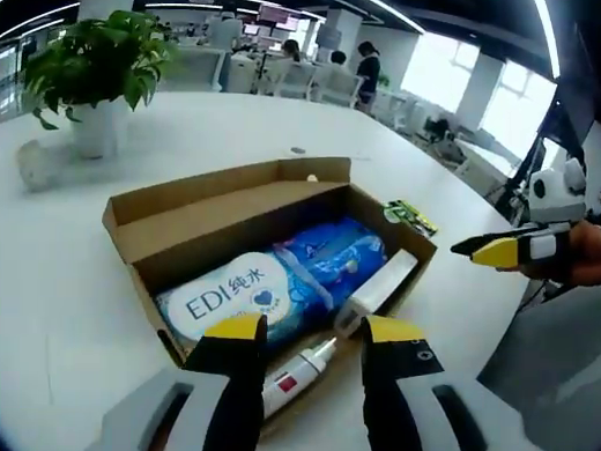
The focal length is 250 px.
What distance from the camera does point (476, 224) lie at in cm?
57.1

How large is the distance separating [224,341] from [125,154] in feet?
1.673

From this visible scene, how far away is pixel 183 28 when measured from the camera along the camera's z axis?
147.99 inches

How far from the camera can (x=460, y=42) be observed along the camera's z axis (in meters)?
3.495

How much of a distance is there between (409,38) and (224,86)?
16.895 feet

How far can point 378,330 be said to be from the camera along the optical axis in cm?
9.1

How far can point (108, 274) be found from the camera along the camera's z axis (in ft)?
0.730

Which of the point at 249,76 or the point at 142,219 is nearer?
the point at 142,219

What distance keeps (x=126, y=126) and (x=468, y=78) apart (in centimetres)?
596.4

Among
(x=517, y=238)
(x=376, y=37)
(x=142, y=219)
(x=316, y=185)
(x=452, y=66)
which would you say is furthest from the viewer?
(x=376, y=37)

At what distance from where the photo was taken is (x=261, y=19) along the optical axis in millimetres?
2387

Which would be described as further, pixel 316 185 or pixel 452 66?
pixel 452 66

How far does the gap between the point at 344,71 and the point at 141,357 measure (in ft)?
10.960

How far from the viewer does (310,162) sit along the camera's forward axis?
0.389 m

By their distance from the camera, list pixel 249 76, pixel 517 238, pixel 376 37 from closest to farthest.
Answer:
pixel 517 238
pixel 249 76
pixel 376 37

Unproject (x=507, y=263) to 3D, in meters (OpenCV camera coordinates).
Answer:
(0.181, 0.036, 0.156)

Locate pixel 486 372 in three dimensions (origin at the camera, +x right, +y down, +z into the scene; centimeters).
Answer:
(26.4, 21.8, 22.8)

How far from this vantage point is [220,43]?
2023 mm

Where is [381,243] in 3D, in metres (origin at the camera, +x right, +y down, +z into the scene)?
(0.109, 0.024, 0.315)

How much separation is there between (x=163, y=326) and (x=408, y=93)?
633.1 centimetres

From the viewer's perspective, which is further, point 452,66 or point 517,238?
point 452,66

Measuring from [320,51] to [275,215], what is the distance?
4.006 m

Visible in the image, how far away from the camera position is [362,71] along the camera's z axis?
305.4 cm
